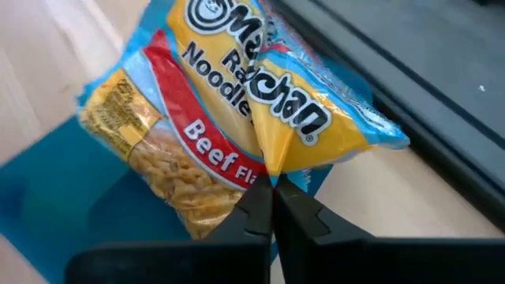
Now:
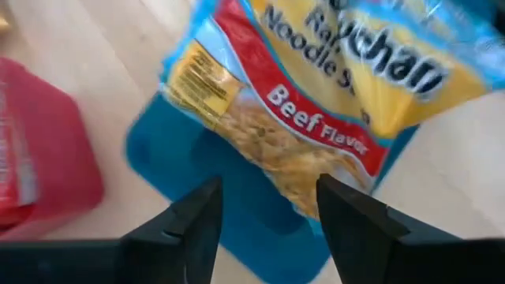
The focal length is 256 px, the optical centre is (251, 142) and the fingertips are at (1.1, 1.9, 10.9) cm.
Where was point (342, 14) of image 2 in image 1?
[254, 61]
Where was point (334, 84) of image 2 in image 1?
[247, 124]
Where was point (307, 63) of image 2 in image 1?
[223, 100]
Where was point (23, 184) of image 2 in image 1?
out of view
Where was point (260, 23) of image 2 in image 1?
[182, 58]
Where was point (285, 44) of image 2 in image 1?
[203, 80]
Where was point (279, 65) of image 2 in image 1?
[198, 99]
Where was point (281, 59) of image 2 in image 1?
[199, 94]
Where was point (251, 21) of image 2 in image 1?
[175, 56]
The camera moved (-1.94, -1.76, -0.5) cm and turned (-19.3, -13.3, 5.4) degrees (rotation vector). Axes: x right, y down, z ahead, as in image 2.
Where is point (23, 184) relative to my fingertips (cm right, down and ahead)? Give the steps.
Same point in image 1: out of view, so can't triangulate
Depth by eye: about 13.6 cm
Right of the camera: about -12.3 cm
Down from the camera: about 2.3 cm
Offset = (right, down, depth) - fingertips = (-12.3, 2.3, 13.6) - (1.1, 1.9, 10.9) = (-13.4, 0.4, 2.7) cm
Would closing now pinch that exact spot? no
